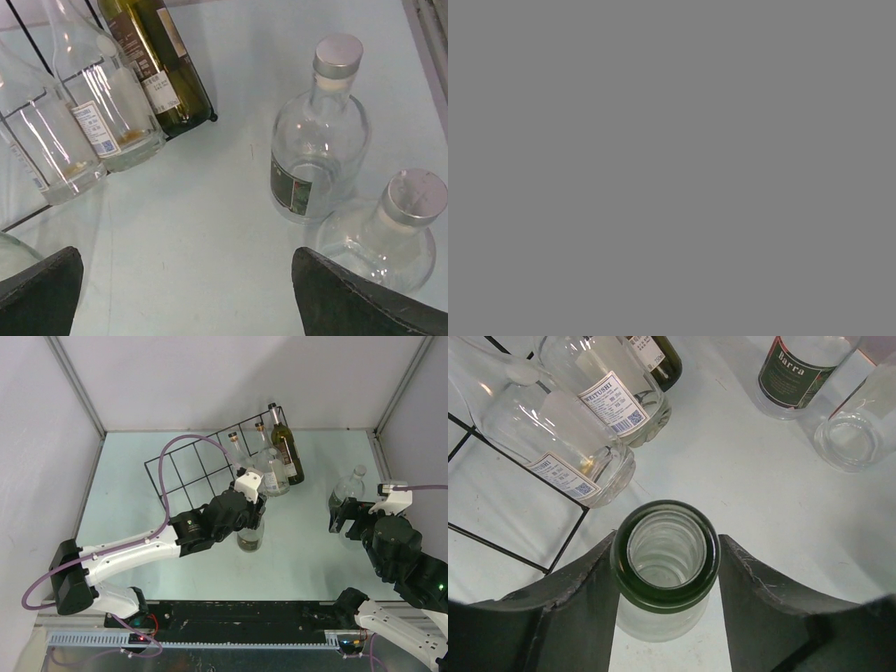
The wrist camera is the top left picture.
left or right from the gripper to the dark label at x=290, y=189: right
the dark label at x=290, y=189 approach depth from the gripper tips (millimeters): 188
